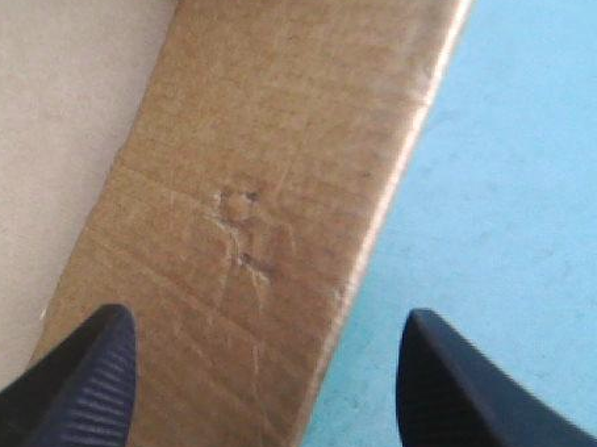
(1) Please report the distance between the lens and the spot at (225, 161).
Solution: 15.8 centimetres
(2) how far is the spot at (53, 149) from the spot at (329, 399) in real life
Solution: 12.9 centimetres
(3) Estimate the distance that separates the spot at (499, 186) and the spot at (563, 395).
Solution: 7.5 centimetres
